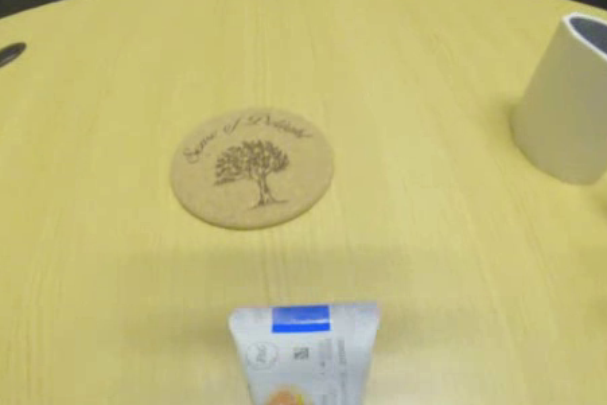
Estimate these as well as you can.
Give your best guess for how wide the cork coaster is. Answer in centimeters.
=> 10.3 centimetres
Could you estimate how far the cork coaster is from the camera? Answer in centimeters.
=> 25.8 centimetres
Who is nearer to the camera, the white toothpaste tube or the white cup?
=> The white toothpaste tube
